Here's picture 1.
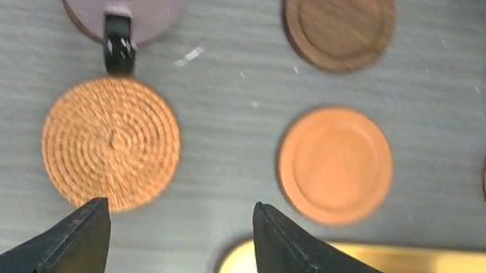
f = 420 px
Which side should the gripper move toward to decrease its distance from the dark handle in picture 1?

left

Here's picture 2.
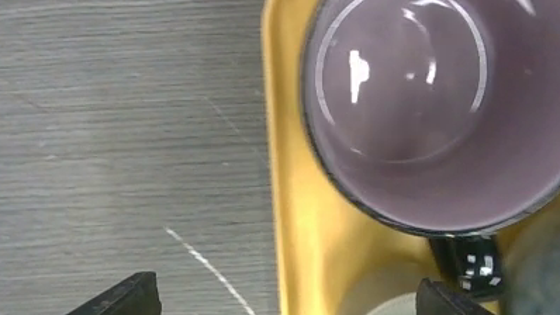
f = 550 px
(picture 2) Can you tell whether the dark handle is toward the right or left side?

right

